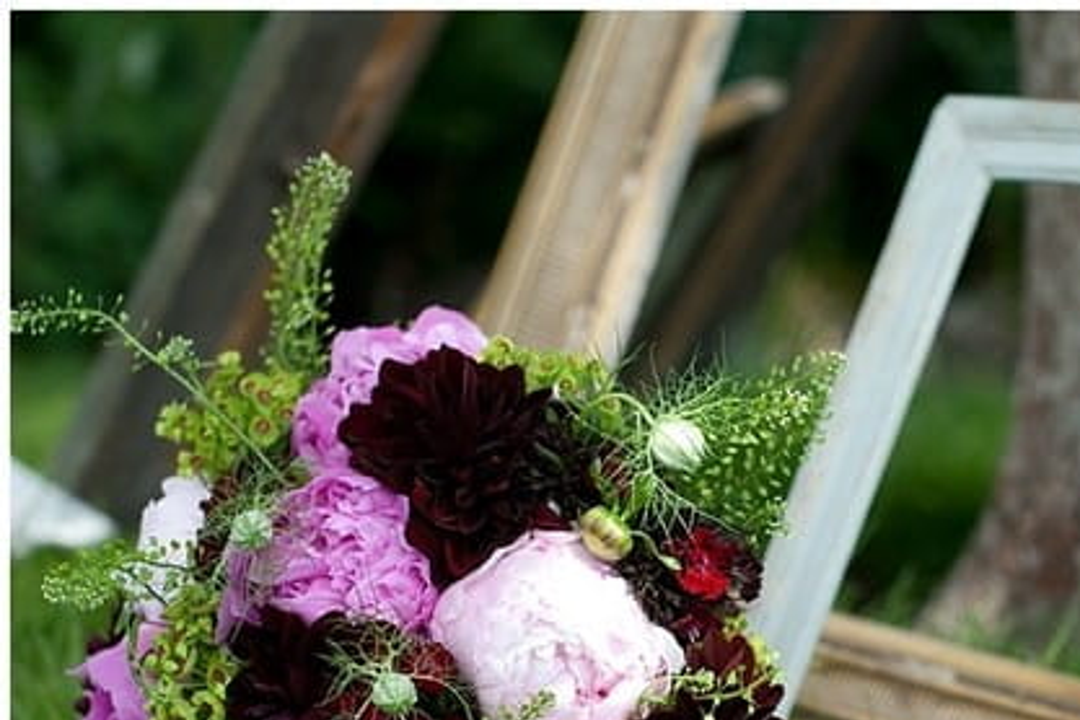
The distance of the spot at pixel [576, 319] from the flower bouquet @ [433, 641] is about 51 centimeters.
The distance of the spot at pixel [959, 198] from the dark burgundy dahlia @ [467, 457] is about 36 centimeters.
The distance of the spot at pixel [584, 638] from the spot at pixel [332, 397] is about 16 centimeters.
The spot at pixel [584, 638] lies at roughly 127 centimeters from the camera.
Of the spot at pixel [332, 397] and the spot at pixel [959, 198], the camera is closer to the spot at pixel [332, 397].
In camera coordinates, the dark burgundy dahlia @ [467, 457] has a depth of 129 centimeters.
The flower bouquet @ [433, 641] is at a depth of 129 centimeters.
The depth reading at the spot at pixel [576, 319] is 177 centimeters.
